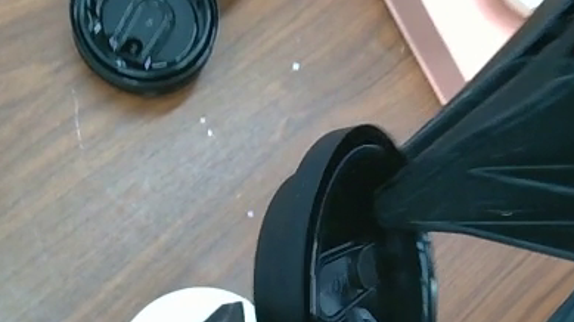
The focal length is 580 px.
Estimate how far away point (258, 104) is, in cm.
41.9
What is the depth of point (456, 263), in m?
0.455
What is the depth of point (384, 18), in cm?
46.1
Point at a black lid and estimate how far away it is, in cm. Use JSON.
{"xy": [143, 5], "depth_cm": 36.8}
